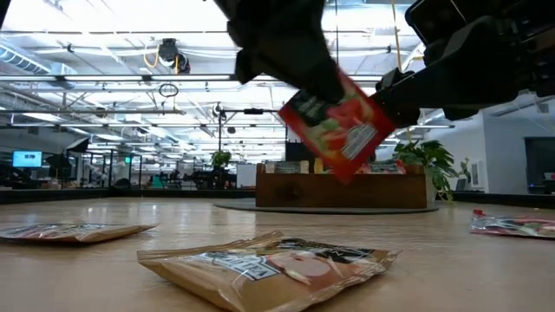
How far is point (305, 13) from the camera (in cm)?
20.1
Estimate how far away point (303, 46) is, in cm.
20.5
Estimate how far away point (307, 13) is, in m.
0.200
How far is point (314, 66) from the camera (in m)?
0.206
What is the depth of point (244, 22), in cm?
23.0
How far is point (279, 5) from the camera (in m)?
0.183
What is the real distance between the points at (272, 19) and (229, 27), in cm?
6.4
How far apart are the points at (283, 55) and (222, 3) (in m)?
0.064
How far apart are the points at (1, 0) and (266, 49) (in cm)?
39.2
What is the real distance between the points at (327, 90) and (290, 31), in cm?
5.0
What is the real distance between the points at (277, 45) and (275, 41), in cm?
0.3
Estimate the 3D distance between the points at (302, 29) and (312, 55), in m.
0.021
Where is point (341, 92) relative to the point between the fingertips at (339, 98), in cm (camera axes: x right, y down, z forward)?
0.0, -0.4, -0.4
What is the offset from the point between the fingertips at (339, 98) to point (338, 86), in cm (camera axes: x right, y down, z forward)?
-0.2, -0.8, -0.6
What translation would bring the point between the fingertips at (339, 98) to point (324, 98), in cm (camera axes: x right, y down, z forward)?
-1.1, 0.0, 0.2
